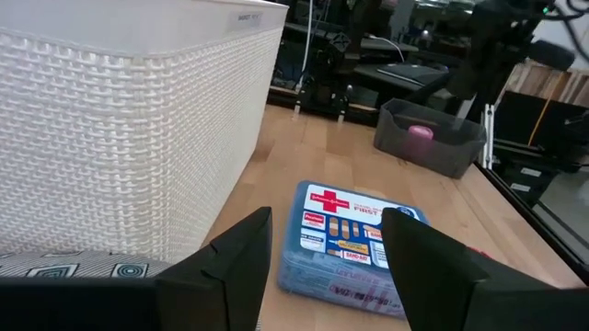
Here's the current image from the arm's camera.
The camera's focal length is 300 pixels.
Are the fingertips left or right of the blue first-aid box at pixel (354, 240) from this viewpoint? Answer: left
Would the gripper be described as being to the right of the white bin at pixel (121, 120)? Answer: Yep.
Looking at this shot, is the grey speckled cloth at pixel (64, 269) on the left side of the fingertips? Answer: Yep.
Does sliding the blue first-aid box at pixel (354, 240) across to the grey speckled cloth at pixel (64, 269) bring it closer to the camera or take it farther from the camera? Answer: closer
